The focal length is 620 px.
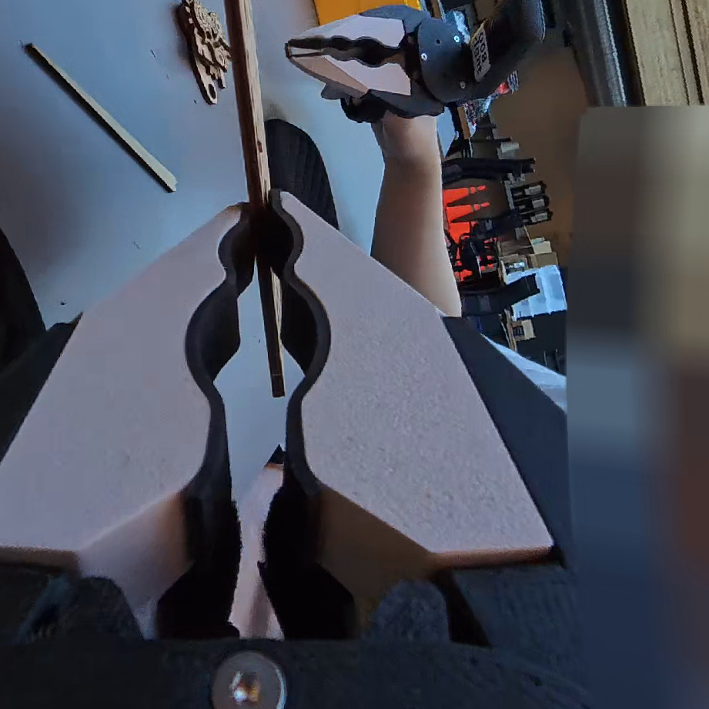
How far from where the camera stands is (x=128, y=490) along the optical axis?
0.232ft

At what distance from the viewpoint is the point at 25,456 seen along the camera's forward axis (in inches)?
2.86

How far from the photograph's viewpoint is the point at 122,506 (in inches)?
2.72

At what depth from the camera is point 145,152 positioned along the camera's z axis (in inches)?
10.90

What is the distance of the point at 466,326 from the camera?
98 mm

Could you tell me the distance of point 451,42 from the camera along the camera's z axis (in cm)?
49.8

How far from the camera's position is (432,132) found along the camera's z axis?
572 mm
